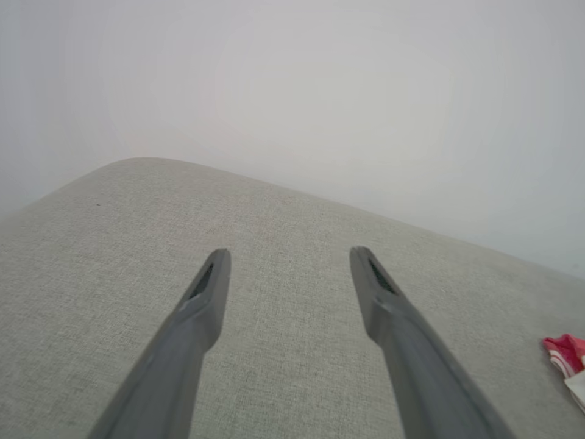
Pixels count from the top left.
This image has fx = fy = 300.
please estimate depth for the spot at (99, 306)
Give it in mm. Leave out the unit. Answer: 219
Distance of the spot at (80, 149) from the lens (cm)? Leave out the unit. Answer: 65.6
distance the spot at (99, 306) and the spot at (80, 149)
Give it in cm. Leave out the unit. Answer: 59.3
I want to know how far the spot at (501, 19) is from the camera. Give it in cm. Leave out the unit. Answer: 44.2
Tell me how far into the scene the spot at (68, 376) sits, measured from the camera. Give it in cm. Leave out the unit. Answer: 17.7
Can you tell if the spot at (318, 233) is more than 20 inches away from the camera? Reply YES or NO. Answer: NO
